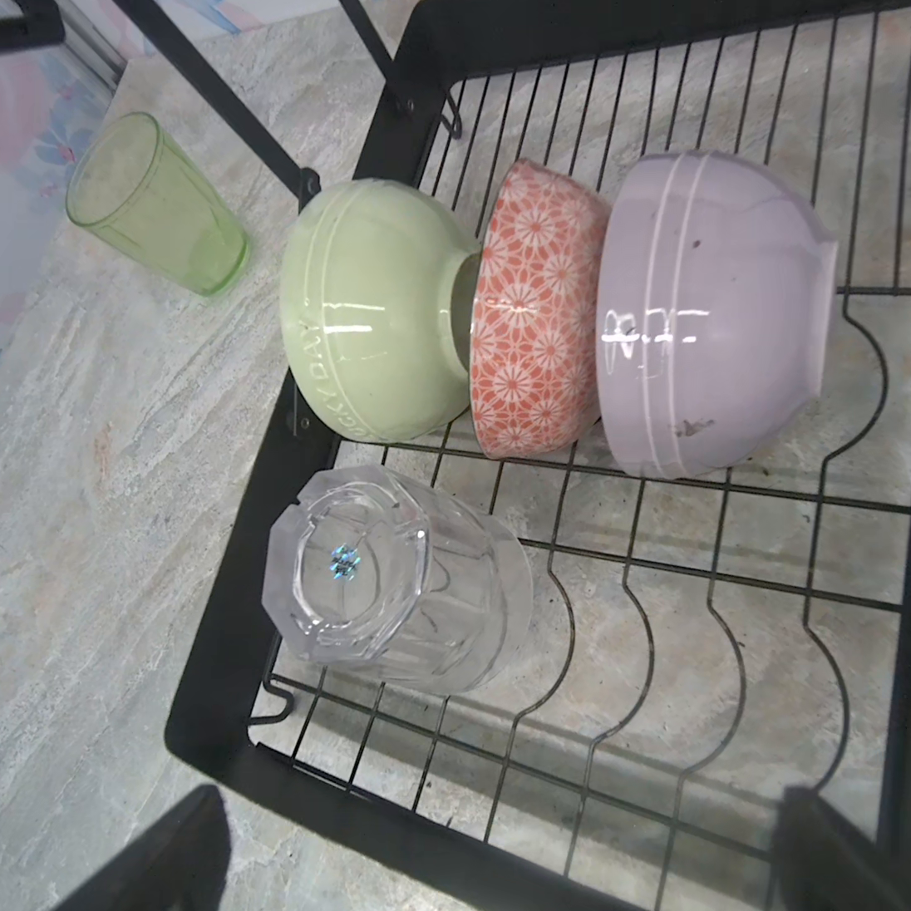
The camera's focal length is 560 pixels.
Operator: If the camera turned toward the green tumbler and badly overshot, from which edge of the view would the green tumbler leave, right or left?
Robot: right
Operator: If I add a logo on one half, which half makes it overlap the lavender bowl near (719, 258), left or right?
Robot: right
